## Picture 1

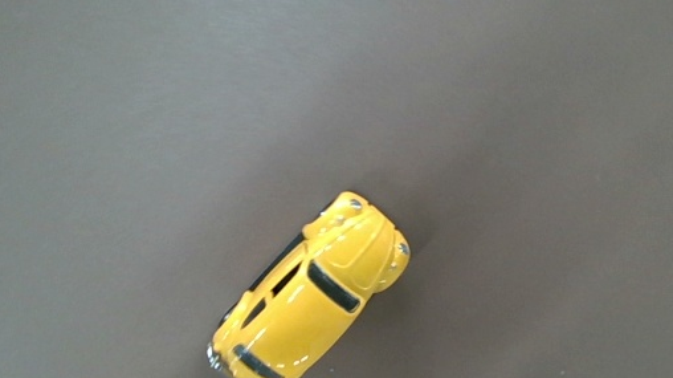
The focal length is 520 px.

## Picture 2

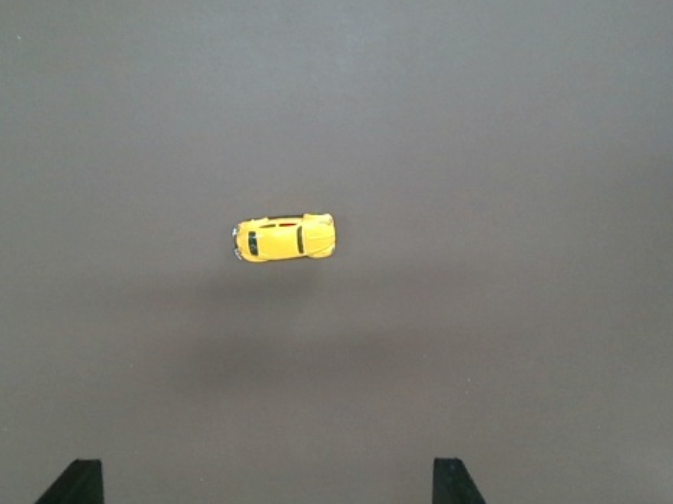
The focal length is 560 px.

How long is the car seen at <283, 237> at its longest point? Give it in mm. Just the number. 108
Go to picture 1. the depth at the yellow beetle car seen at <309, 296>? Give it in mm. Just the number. 223
